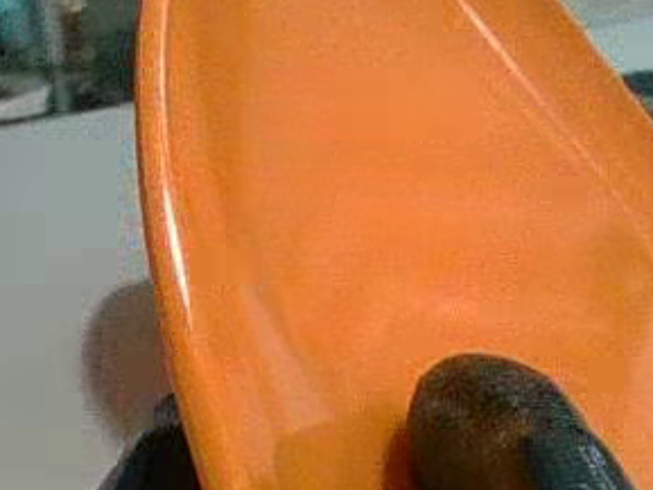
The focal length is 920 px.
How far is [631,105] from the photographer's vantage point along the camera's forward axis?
22.3 centimetres

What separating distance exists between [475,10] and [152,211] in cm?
13.8

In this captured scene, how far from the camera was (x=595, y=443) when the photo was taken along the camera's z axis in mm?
76

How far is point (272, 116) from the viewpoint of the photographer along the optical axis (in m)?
0.13

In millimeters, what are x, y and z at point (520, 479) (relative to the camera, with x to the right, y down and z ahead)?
(15, 18, 72)

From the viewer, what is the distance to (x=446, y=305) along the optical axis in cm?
13.9

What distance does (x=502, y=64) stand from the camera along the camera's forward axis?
20.3 cm

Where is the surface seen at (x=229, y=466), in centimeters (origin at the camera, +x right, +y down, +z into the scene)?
(-0.7, 1.7, 6.7)

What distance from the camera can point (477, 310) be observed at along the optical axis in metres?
0.14

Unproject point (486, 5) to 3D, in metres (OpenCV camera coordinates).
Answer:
(0.034, -0.050, 0.202)

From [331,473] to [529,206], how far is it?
0.10 m

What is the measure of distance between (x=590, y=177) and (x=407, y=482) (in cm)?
13.1

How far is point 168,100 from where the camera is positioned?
8.9 cm

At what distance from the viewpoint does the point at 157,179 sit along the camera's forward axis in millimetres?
80

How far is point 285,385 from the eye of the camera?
0.320ft

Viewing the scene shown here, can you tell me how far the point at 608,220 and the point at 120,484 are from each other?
6.39 inches
